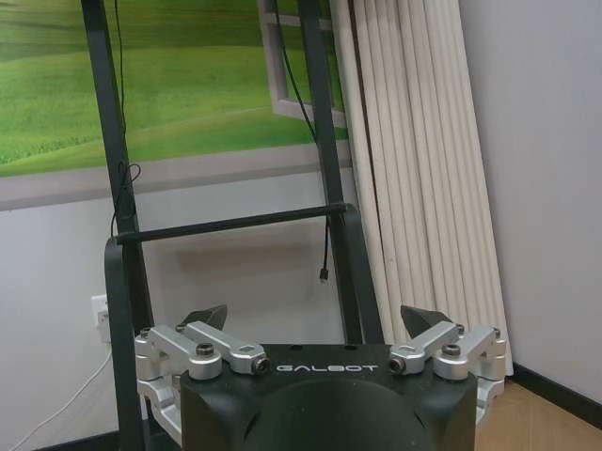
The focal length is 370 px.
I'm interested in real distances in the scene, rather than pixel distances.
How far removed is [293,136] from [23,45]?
28.94 inches

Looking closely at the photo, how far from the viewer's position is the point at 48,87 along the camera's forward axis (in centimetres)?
95.0

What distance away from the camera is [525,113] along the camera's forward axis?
90.8 cm

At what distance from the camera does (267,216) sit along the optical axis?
763 millimetres

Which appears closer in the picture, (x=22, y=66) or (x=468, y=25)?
(x=22, y=66)

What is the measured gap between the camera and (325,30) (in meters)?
1.08

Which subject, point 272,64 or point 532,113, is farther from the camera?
point 272,64

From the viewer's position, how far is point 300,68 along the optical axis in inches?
42.13

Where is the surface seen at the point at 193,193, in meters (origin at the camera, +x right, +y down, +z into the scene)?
(-0.288, -0.103, 1.029)

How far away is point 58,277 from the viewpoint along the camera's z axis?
0.97m

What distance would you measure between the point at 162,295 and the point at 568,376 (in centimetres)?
107.5

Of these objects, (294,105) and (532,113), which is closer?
(532,113)

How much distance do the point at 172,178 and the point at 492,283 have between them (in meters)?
0.95

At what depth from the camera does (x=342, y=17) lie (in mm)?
983

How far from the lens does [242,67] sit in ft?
3.42

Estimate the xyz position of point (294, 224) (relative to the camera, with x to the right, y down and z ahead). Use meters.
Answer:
(-0.005, -0.017, 1.084)

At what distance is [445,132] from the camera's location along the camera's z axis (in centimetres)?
101.0

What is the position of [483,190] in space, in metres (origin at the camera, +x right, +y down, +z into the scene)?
(0.527, -0.112, 1.033)

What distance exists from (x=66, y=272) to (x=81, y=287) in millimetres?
57

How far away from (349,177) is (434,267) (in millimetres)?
352

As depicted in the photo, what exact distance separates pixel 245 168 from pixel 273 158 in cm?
8.5
